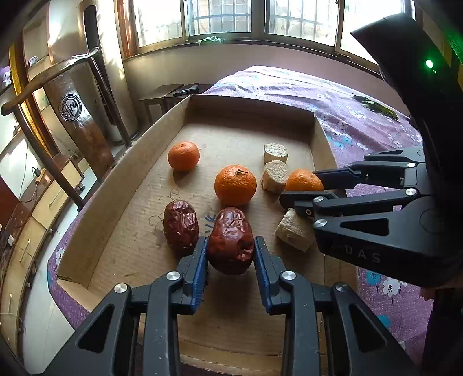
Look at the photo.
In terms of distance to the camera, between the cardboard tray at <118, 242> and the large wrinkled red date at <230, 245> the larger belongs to the cardboard tray.
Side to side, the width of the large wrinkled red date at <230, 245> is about 28 mm.
